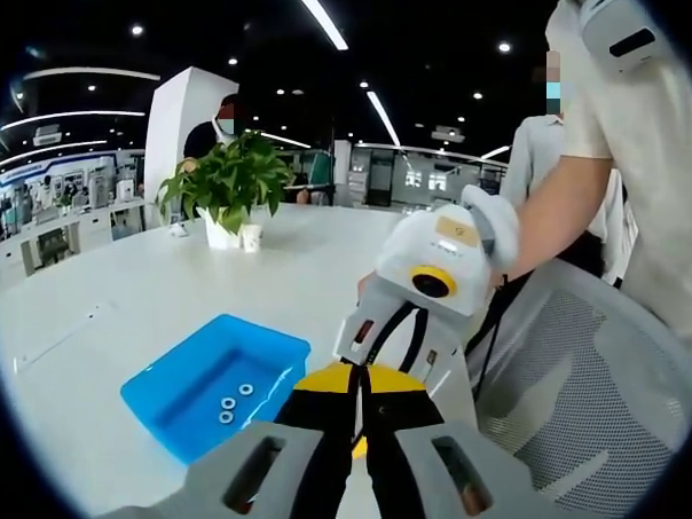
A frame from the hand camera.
Find the depth of the spot at pixel 463,333. Measure in meters. Tell me briefly.
Answer: I'd estimate 0.16 m.
Is the spot at pixel 288,142 out past 7 m from the camera?
Answer: no
What's the camera depth reading for the spot at pixel 498,147 (meters)? Tell me briefly.
Answer: It's roughly 4.16 m from the lens.
the depth at the spot at pixel 177,295 (meters)? Tell me briefly.
Answer: 0.37 m from the camera.
